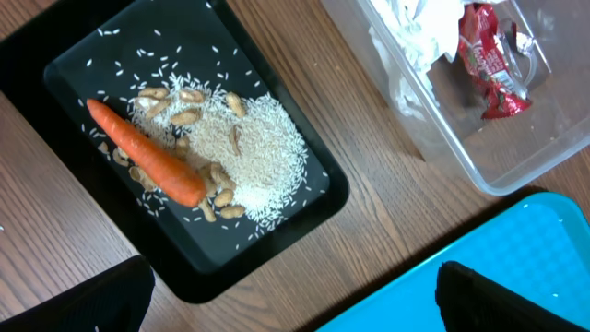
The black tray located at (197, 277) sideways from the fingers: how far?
For the black tray located at (197, 277): 100 millimetres left.
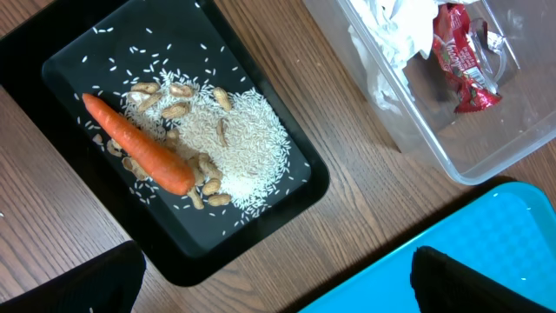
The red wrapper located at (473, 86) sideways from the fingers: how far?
For the red wrapper located at (473, 86): 169 millimetres right.
